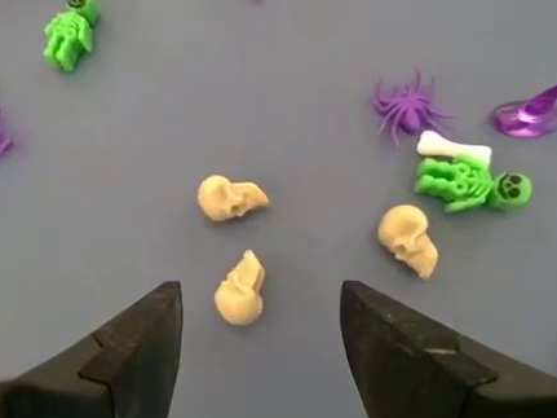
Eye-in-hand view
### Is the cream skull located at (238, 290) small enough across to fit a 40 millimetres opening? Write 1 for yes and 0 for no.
1

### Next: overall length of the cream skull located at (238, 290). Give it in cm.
My estimate is 2.1 centimetres.

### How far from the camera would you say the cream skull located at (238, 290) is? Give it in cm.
Looks like 14.0 centimetres.

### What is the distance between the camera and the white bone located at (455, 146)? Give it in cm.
14.9 centimetres.

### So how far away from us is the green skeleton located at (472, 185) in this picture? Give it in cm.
Looks like 14.1 centimetres.

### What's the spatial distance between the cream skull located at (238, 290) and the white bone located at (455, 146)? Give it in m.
About 0.092 metres.

